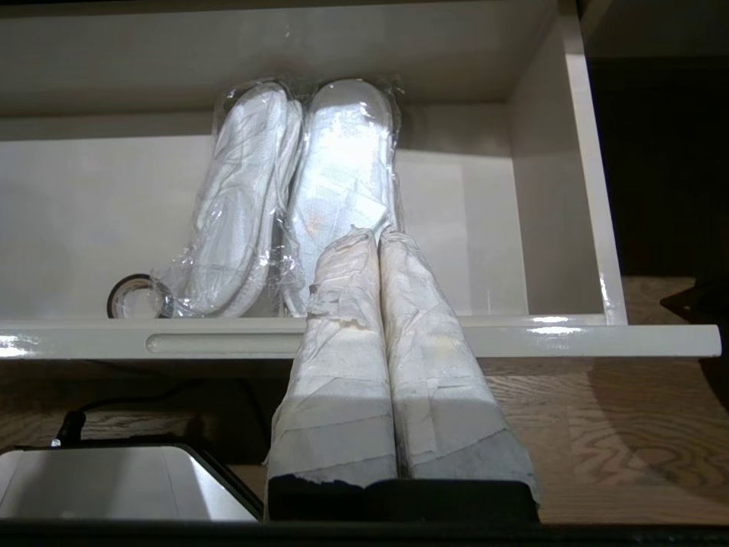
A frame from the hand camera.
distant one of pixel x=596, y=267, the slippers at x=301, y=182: slippers at x=301, y=182
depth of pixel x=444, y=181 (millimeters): 545
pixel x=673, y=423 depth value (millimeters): 891
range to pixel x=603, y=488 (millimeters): 855
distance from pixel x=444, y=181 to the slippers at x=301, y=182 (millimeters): 163
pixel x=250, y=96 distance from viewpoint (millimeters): 504
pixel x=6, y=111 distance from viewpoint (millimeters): 550
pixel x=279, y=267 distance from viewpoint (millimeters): 413
